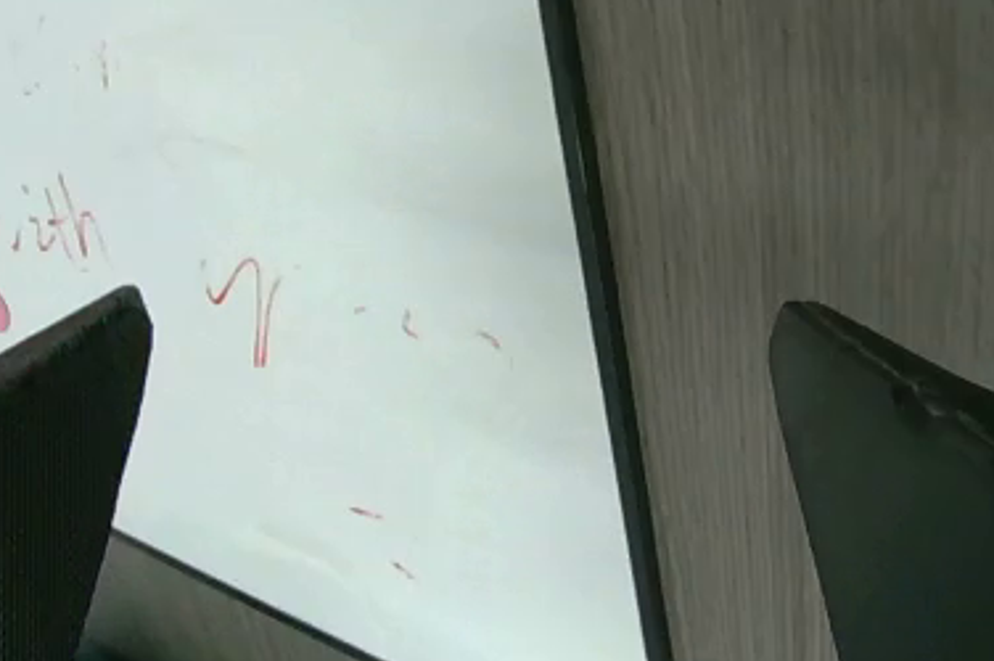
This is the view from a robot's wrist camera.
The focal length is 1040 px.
- To get my fingers lined up with the white board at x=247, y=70, which way and how far do I move sideways?
- 6.3 cm left.
- Determine if the end effector, advanced 6 cm along its pointing direction, would still be short of the white board.
- Yes.
